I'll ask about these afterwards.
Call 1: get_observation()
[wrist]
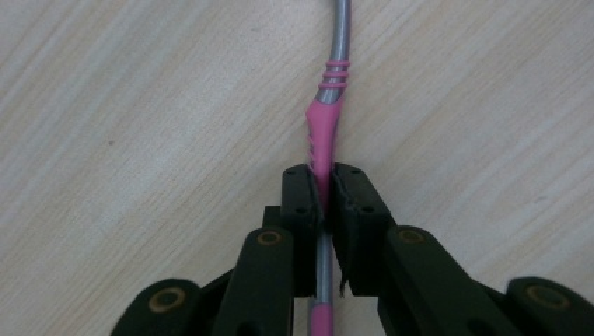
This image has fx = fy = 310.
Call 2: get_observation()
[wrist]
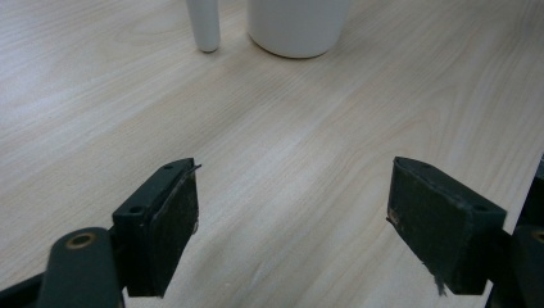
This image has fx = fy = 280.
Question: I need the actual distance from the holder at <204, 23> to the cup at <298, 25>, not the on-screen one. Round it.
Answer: 0.06 metres

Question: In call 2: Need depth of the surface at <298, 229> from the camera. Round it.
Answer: 0.13 metres

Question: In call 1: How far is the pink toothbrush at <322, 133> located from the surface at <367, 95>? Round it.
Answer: 0.03 metres

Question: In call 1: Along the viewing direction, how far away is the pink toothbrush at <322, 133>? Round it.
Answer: 0.09 metres

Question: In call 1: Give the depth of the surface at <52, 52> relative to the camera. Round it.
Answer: 0.11 metres

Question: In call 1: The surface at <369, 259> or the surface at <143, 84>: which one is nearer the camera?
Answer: the surface at <369, 259>

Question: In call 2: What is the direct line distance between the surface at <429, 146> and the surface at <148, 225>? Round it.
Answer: 0.16 metres

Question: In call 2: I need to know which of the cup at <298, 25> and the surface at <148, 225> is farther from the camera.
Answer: the cup at <298, 25>

